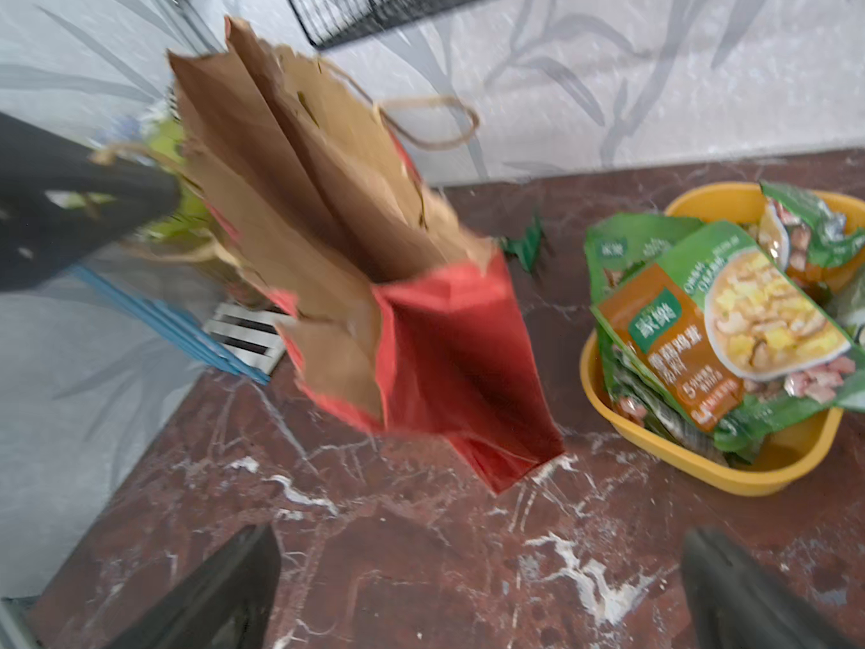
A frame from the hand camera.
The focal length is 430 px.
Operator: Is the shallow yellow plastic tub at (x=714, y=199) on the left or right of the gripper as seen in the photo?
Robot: Right.
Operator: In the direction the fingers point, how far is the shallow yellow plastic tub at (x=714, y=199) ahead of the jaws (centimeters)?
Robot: Approximately 34.1 cm.
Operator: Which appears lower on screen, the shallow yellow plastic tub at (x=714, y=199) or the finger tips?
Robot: The finger tips.
